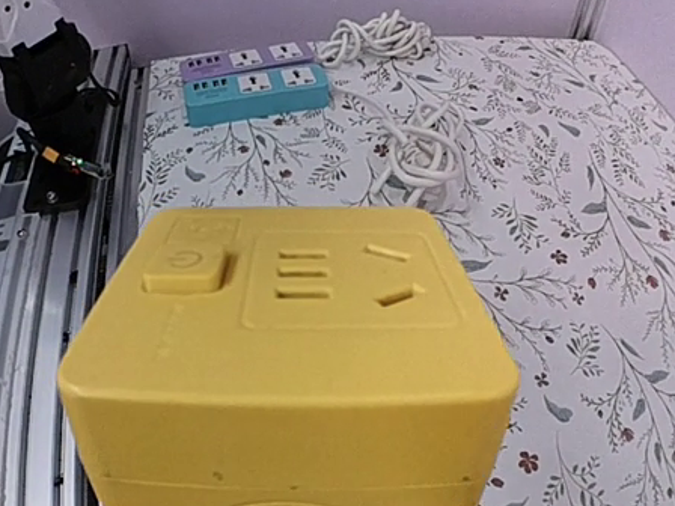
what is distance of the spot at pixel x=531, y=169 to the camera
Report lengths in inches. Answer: ~20.6 in.
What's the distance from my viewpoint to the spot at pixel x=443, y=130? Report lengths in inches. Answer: ~21.6 in.
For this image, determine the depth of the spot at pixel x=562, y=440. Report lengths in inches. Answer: ~13.7 in.
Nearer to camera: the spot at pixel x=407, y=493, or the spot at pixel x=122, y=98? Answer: The spot at pixel x=407, y=493.
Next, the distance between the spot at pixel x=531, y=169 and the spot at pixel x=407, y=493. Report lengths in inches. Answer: ~20.3 in.
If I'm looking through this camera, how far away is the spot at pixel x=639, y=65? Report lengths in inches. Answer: ~26.2 in.
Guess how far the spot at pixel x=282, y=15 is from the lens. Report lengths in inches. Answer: ~26.3 in.
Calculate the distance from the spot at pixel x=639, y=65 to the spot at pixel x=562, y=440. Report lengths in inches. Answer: ~24.0 in.
